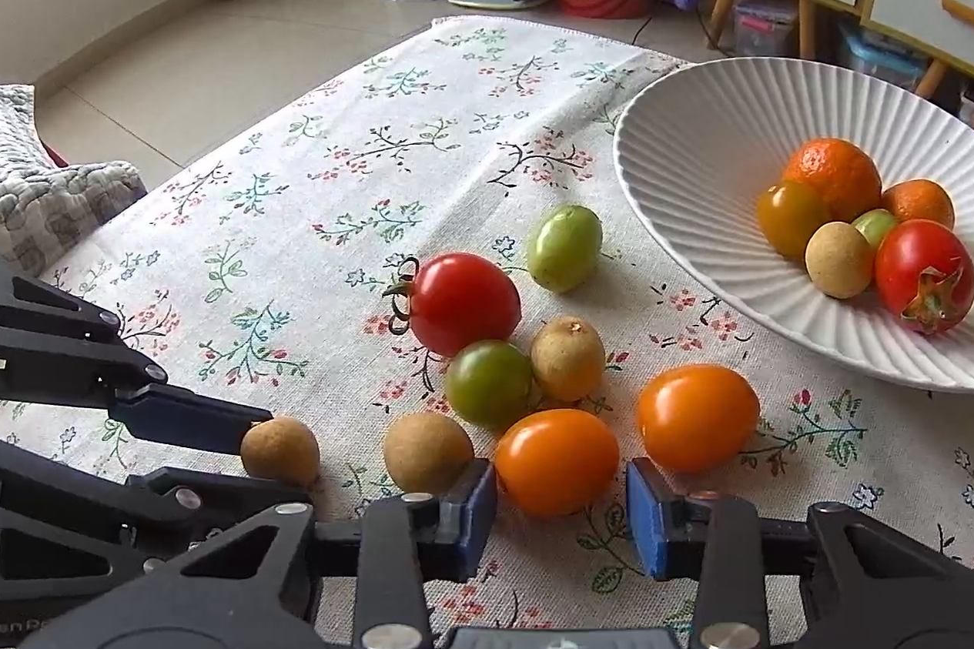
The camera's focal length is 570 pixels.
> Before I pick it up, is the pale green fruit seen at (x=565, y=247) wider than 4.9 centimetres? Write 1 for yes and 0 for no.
0
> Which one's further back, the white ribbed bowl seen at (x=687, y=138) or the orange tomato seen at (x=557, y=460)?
The white ribbed bowl.
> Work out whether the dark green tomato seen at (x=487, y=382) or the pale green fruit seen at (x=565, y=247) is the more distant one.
The pale green fruit.
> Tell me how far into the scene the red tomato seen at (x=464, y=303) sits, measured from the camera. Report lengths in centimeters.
18.0 centimetres.
